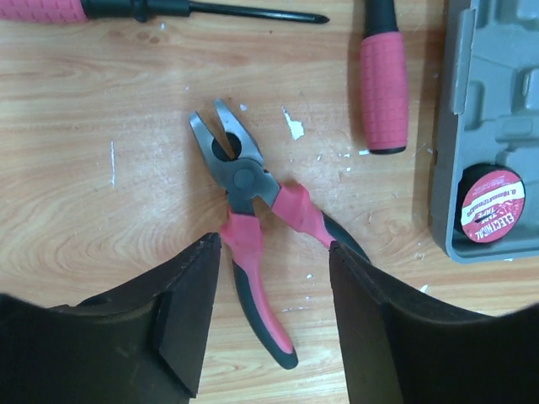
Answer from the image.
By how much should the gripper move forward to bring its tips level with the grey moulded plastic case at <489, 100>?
around 73 millimeters
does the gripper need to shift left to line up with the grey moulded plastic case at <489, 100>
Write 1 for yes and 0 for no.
0
